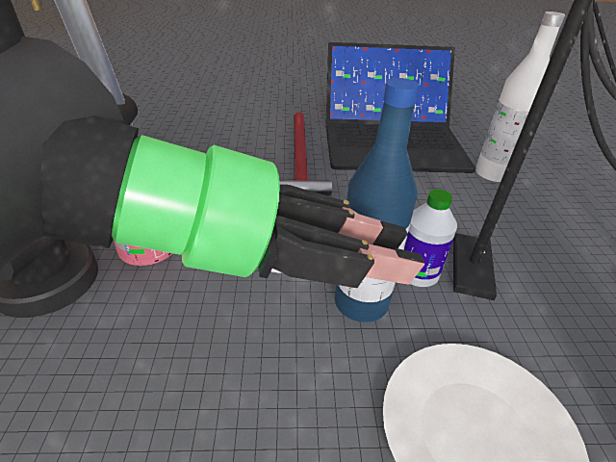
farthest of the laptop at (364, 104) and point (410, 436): the laptop at (364, 104)
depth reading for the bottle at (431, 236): 528 mm
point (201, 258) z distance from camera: 247 mm
